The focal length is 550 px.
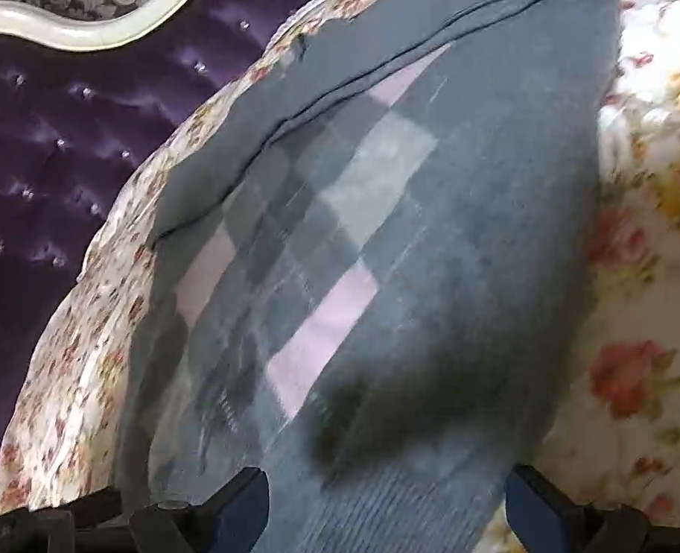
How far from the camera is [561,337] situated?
142 millimetres

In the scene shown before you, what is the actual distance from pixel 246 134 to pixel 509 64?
269 mm

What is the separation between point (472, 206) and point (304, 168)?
0.444 ft

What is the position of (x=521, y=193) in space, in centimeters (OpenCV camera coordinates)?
(6.0, -2.9, 17.9)

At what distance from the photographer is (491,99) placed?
0.219 m

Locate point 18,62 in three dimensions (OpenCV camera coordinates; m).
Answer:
(-0.492, -0.340, 0.703)

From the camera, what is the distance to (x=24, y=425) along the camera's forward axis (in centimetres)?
61.4

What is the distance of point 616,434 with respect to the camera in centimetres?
11.7

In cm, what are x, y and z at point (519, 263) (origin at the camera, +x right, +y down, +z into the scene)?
(5.4, -0.5, 16.4)

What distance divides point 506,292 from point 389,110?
0.473 ft

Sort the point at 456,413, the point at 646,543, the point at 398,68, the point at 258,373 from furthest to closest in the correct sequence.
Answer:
the point at 398,68, the point at 258,373, the point at 456,413, the point at 646,543

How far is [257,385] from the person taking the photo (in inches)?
8.73

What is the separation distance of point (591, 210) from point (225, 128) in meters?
0.417

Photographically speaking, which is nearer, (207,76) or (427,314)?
(427,314)

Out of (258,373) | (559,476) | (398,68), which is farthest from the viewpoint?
(398,68)

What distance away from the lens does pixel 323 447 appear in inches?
6.94

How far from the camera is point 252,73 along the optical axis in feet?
1.890

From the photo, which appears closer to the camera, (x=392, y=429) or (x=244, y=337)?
(x=392, y=429)

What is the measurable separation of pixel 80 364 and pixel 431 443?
0.470 meters

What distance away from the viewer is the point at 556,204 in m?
0.166

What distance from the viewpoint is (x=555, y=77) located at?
201 mm

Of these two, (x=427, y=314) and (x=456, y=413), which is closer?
(x=456, y=413)

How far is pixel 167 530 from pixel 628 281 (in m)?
0.127
